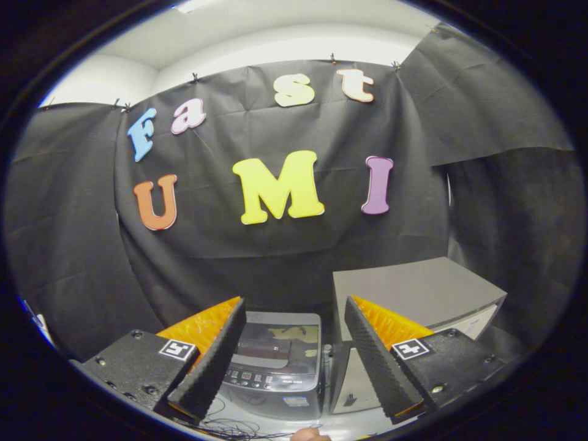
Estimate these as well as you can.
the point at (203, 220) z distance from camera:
16.0 in
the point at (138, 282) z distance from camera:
19.0 in
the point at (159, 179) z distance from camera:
15.8 in
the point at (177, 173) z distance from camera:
15.3 in
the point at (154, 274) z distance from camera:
18.2 in
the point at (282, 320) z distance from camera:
16.9 in
